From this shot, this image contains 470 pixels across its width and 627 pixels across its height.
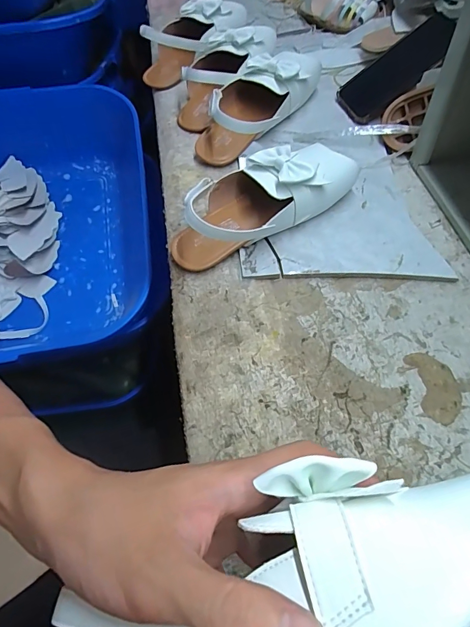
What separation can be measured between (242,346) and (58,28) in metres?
0.79

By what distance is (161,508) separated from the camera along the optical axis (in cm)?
17.5

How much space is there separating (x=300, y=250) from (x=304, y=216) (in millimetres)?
36

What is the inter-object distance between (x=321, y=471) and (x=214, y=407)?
173mm

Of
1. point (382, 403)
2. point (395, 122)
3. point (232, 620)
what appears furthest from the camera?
point (395, 122)

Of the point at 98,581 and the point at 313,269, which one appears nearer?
the point at 98,581

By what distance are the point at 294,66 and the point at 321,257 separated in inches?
9.75

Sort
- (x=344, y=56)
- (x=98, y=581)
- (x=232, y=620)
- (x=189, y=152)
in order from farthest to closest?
(x=344, y=56), (x=189, y=152), (x=98, y=581), (x=232, y=620)

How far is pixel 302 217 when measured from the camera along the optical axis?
390 mm

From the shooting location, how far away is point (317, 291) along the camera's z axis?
1.251ft

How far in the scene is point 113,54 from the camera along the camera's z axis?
928 millimetres

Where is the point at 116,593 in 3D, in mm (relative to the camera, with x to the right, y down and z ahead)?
(-44, 105, 155)

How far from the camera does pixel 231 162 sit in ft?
1.54

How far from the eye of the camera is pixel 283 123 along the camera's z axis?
0.49 meters

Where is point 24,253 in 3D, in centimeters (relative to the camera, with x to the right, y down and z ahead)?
(-43.6, -12.5, 80.1)

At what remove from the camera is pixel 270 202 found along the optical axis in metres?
0.42

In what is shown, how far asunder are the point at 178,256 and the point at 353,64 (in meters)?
0.41

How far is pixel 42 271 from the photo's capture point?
81.8 centimetres

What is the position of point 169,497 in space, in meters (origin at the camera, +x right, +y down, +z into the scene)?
(-0.029, 0.081, 0.179)

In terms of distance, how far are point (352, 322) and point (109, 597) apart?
0.28 m

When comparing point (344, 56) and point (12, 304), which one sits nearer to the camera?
point (344, 56)

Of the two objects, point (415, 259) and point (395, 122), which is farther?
point (395, 122)

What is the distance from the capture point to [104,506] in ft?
0.58
